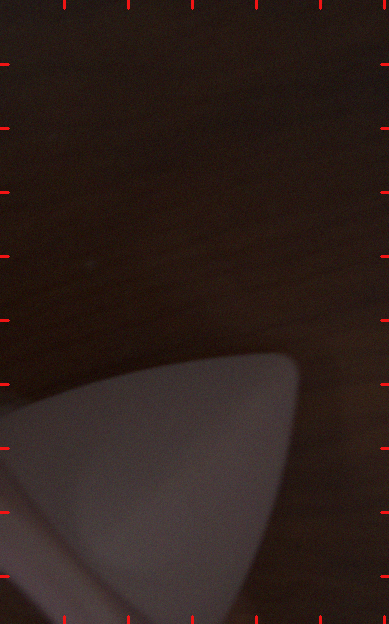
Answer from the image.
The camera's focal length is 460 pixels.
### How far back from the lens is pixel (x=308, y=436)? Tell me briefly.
Maybe 8.7 cm.

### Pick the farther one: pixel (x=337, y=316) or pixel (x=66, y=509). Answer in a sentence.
Pixel (x=337, y=316) is farther.

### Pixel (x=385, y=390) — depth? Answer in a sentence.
The camera is 8.5 cm from pixel (x=385, y=390).

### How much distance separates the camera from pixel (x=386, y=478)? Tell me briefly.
Estimated at 8.5 cm.

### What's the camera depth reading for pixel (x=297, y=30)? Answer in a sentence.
The depth is 8.5 cm.

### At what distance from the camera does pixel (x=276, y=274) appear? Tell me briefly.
About 8.7 cm from the camera.

